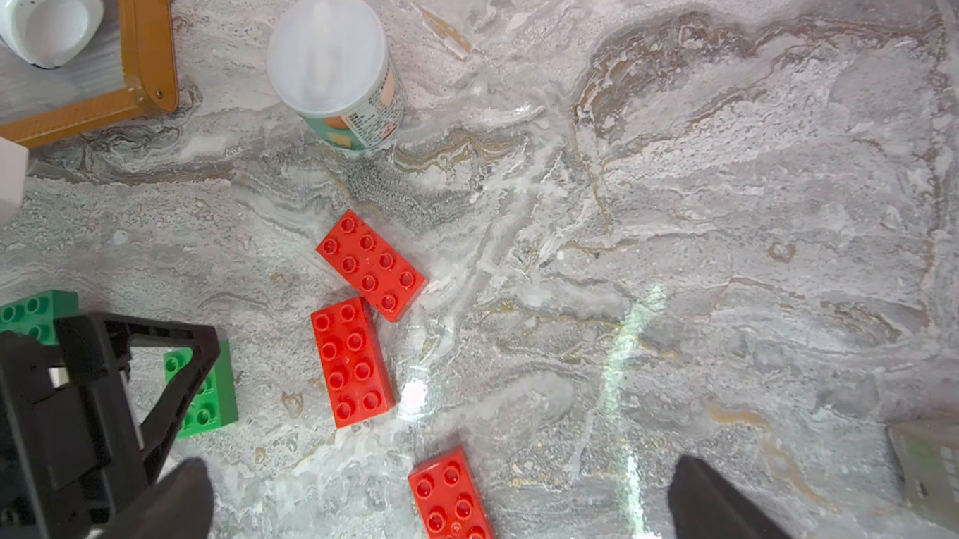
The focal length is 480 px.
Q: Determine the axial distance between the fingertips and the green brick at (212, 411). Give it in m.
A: Roughly 0.138 metres ahead of the tips.
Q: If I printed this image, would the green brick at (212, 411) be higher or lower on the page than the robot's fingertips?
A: The green brick at (212, 411) is higher in the image.
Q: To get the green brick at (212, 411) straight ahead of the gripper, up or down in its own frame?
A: In the tool frame, pointing straight at the green brick at (212, 411) requires the gripper to move down.
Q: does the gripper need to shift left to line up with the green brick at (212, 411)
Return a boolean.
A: True
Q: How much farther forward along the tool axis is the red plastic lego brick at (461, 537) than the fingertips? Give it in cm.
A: The red plastic lego brick at (461, 537) is 9.1 centimetres ahead.
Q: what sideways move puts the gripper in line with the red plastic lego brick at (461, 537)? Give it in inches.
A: Around 0.5 inches right.
